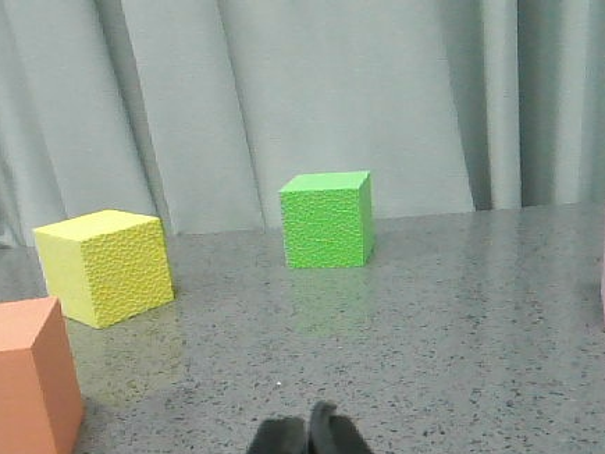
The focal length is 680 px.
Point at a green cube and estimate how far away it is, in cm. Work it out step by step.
Pixel: (326, 208)
Opposite edges: (324, 173), (330, 266)
Apparent size = √((330 - 324)² + (266 - 173)²) = 93 px
Real size ≈ 7.4 cm
Distance from the camera = focal length × real size / apparent size = 680 × 7.4 / 93 = 54.1 cm
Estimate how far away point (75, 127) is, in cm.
61.4
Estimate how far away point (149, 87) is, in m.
0.591
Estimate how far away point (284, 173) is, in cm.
63.9
